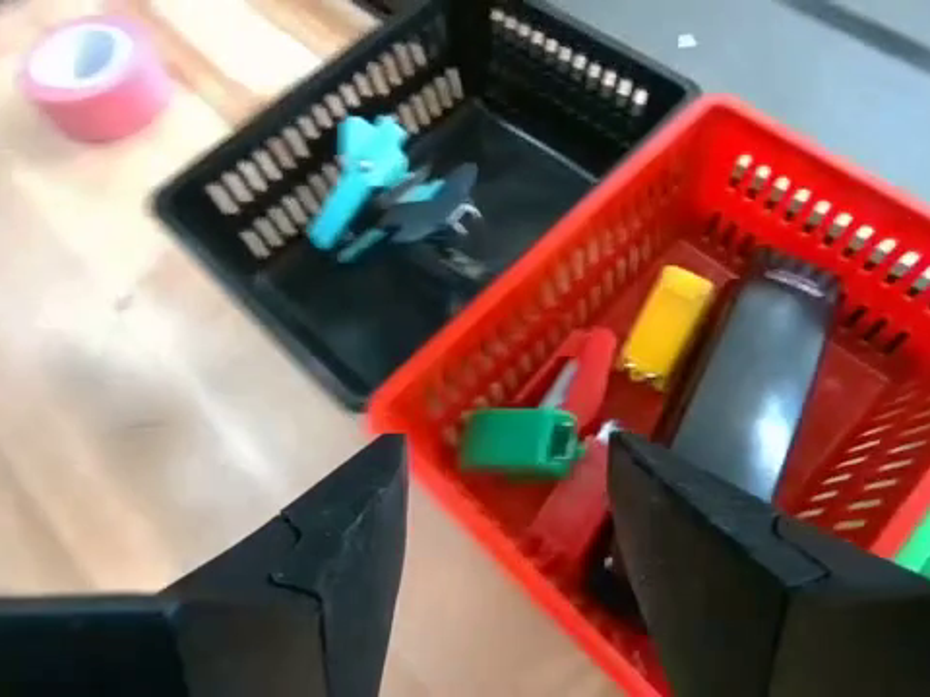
From the wrist camera's view, if the gripper slides left, is it moving away from or toward the dark stapler?
Answer:
away from
Should an alarm that triggers when the dark stapler is right of the gripper in the camera view stay silent?
Answer:
no
